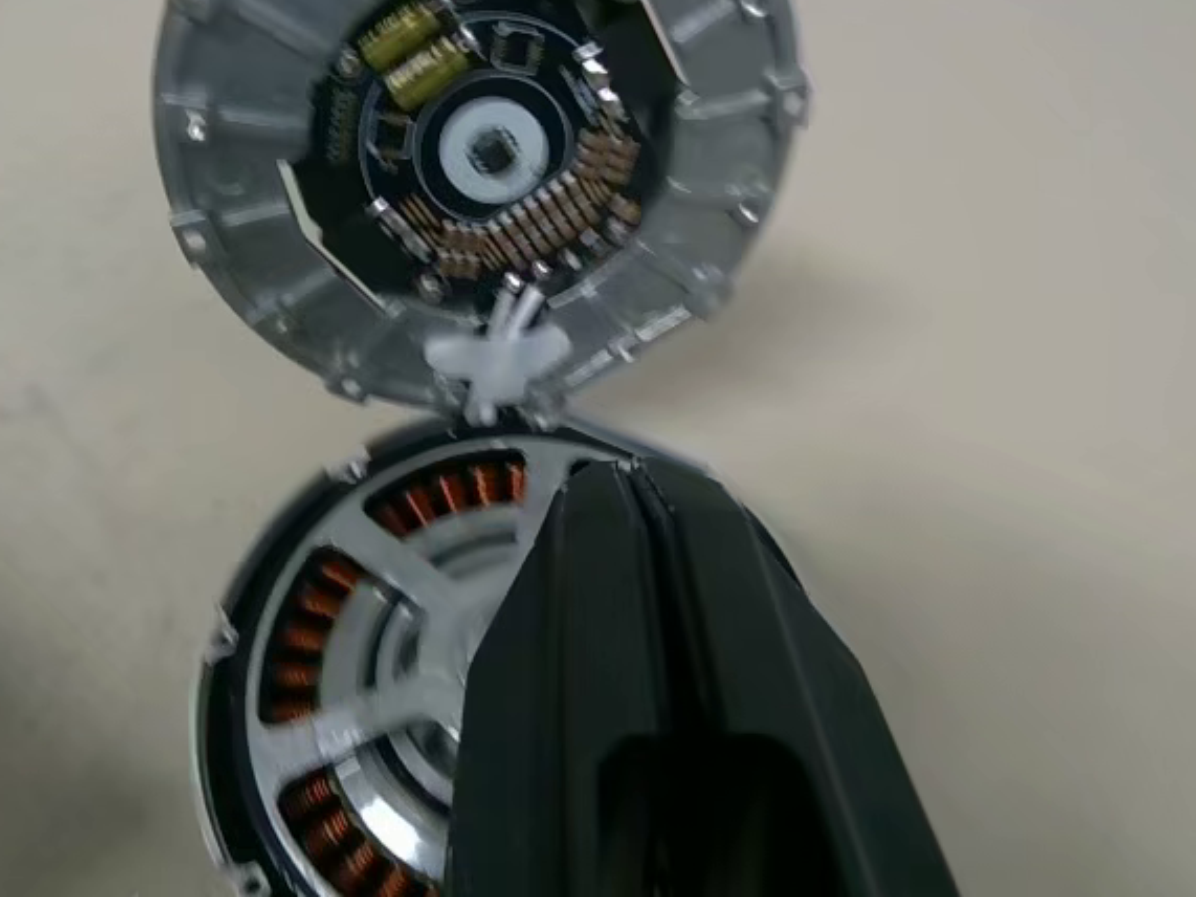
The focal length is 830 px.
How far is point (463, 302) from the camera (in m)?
0.139
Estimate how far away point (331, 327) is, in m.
0.133
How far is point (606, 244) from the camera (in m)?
0.139
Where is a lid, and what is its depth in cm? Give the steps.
Location: (472, 130)
Edge pixels: (160, 156), (786, 156)
Size in the image = 786 - 160 = 626 px
Actual size ≈ 9.3 cm
Distance from the camera = focal length · actual size / size in the image = 830 · 9.3 / 626 = 12.3 cm
